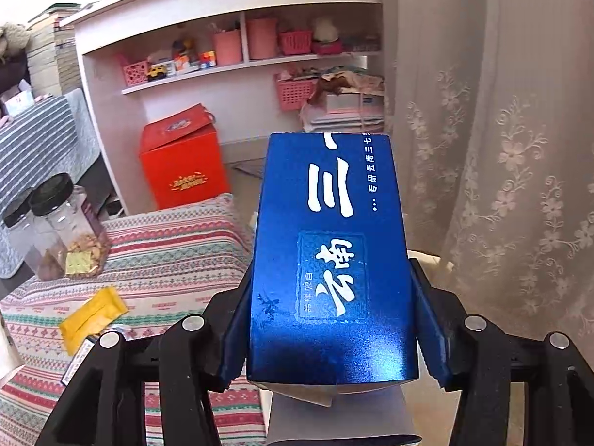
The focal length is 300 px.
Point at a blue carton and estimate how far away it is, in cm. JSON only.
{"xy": [332, 311], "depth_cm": 9.4}
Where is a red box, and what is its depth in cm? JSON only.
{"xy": [181, 162], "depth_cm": 82.0}
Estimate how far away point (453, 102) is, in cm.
51.9
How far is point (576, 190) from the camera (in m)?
0.300
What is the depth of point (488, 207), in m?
0.387
